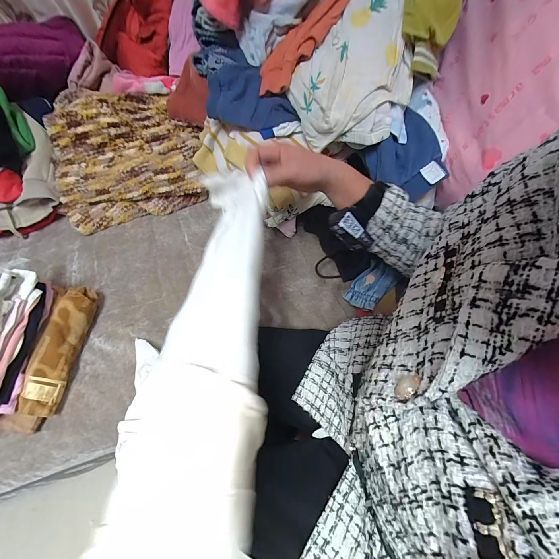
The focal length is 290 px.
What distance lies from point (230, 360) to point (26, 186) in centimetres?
69.8

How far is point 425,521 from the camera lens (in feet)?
0.58

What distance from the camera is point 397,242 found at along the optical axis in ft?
1.39

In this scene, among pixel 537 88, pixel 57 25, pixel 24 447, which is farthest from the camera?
pixel 57 25

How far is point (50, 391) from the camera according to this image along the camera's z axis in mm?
504

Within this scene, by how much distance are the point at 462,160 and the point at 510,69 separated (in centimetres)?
12.2

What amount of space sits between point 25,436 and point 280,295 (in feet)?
1.71

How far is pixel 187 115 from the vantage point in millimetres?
686

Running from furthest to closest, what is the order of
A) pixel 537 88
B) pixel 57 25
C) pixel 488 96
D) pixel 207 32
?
pixel 57 25 > pixel 207 32 > pixel 488 96 > pixel 537 88

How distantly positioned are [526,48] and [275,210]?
0.42 meters

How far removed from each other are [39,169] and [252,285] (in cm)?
68.0

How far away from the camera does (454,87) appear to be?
0.49 meters

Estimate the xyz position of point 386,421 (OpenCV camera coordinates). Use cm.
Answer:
(8.0, 10.7, 21.7)

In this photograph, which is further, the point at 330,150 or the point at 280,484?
the point at 330,150

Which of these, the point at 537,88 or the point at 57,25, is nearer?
the point at 537,88

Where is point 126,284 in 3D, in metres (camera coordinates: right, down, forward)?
(-0.340, 0.012, 0.641)

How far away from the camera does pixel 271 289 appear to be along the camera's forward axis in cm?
61.7

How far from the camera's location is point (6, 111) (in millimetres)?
636

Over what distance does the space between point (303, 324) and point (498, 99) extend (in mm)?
462

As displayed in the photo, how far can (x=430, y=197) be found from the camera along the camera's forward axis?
0.53 metres

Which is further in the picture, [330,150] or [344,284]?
[344,284]

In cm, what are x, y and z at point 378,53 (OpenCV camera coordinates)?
(15.9, -36.5, 46.6)

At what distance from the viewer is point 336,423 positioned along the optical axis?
15.31 inches
